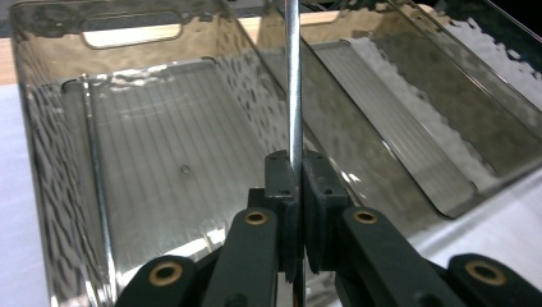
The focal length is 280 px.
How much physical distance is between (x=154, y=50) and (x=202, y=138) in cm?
10.9

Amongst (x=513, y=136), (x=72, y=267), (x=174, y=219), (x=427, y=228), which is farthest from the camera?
(x=513, y=136)

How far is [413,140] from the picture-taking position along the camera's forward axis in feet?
1.024

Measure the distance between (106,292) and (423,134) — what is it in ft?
1.097

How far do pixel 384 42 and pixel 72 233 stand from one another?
14.34 inches

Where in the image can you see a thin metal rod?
(294, 77)

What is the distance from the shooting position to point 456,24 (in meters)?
0.436

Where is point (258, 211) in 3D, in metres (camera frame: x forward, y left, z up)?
(0.074, 0.003, -0.015)

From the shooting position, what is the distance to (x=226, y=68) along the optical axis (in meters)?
0.285

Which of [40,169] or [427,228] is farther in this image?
[427,228]

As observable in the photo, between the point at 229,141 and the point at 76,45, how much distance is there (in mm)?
157

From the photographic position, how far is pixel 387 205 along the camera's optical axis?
0.205 metres

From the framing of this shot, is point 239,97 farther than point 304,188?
Yes

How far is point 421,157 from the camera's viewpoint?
0.299m

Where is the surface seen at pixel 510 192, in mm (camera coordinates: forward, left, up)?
(302, -263, -43)

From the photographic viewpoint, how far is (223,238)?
20.8 centimetres

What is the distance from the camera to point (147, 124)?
0.810ft

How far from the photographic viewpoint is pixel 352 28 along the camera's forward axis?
37.6 centimetres
